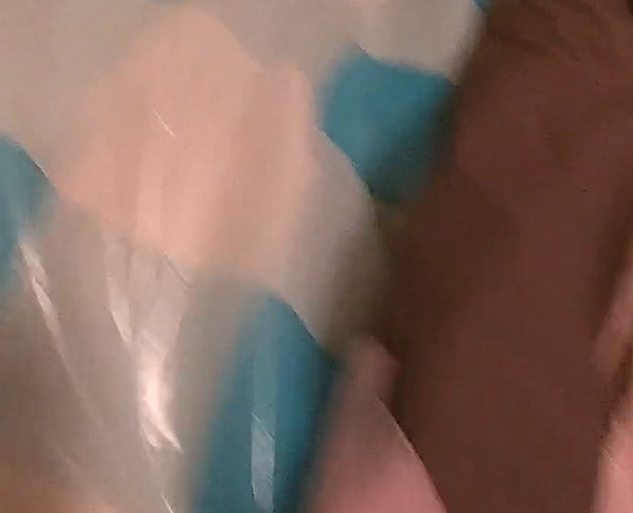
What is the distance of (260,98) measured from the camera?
0.152m

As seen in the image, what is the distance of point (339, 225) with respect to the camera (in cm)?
14.6

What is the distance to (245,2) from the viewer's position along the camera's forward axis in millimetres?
164

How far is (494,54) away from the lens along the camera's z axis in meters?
0.205

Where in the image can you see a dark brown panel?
(523, 275)

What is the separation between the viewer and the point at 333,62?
0.583 feet

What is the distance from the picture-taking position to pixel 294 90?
0.534 feet

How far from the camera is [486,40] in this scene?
21.1cm

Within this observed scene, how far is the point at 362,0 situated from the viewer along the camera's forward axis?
7.88 inches
